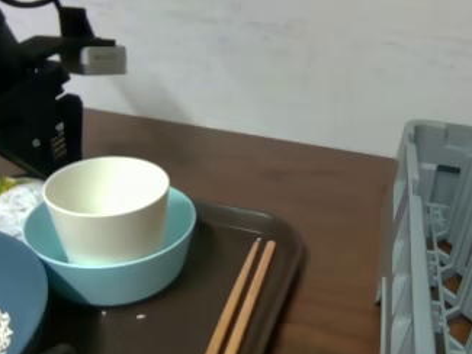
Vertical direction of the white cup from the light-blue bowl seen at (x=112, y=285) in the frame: up
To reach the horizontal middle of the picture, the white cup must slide right.
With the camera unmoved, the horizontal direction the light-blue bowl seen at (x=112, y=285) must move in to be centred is right.
